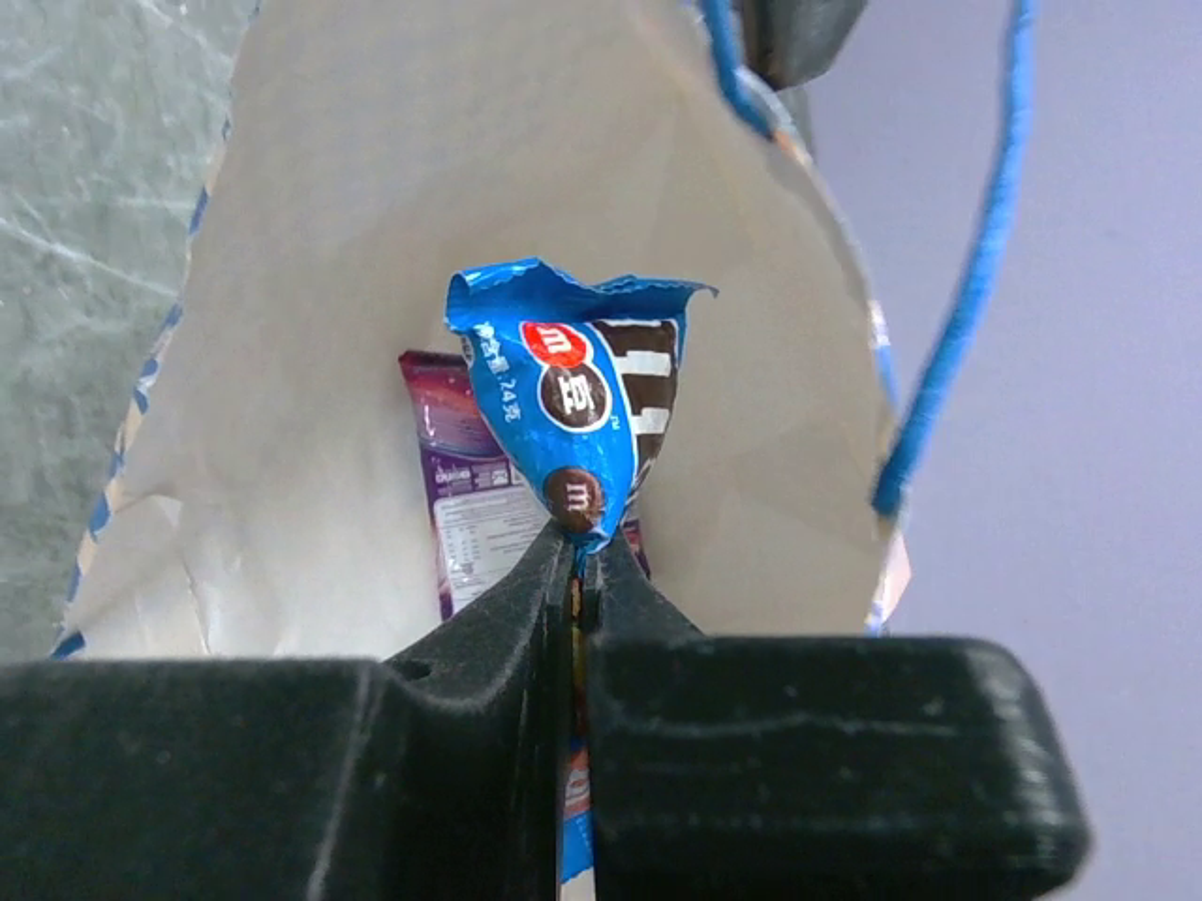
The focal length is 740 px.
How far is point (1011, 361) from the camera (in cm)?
54.3
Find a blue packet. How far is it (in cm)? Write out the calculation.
Pixel: (573, 365)
Endpoints: (466, 357), (666, 427)
Size in pixels = √((666 − 466)² + (427 − 357)²) = 212 px
Actual size ≈ 3.8 cm
Distance from the camera = focal length × actual size / size in pixels = 740 × 3.8 / 212 = 13.3 cm
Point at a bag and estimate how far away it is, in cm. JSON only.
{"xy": [624, 160], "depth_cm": 39.1}
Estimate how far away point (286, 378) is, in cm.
34.6
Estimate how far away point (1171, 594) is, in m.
0.46
